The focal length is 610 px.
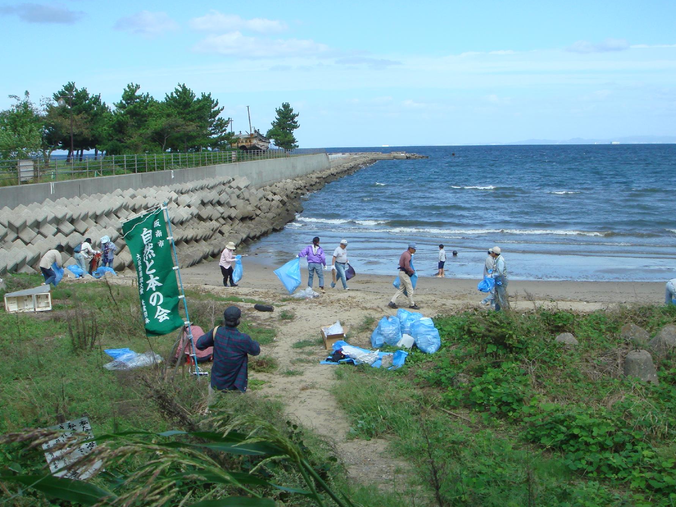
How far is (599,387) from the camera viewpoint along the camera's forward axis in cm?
667

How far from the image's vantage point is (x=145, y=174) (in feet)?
88.2

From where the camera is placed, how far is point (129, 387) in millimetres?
6582

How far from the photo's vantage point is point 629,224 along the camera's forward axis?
3313 centimetres

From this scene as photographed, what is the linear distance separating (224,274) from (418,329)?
787 centimetres

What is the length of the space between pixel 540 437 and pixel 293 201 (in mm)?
38735

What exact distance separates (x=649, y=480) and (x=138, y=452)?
4.55 metres

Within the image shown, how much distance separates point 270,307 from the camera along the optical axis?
10296 millimetres

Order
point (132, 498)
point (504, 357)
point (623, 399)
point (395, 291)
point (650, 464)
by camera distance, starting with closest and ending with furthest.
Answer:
point (132, 498), point (650, 464), point (623, 399), point (504, 357), point (395, 291)

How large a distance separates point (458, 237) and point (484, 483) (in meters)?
26.1

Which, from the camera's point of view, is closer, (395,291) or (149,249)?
(149,249)

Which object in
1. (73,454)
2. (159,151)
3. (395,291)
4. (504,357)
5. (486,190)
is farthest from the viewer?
(486,190)

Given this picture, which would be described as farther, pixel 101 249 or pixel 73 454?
pixel 101 249

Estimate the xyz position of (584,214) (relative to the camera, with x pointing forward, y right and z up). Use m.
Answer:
(37.72, 15.40, 2.41)

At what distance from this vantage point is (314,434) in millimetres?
6069

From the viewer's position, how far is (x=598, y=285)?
1826 centimetres

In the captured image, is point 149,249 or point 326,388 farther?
point 326,388

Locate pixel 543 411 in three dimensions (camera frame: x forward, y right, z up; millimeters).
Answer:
(6172, 2090, -1608)

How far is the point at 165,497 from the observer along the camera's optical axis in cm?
164

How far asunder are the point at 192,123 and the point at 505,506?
4436 centimetres

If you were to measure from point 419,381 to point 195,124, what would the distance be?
41.8 metres

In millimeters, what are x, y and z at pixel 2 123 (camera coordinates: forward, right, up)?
(38110, -21024, 8160)

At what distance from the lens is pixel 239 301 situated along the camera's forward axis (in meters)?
12.6
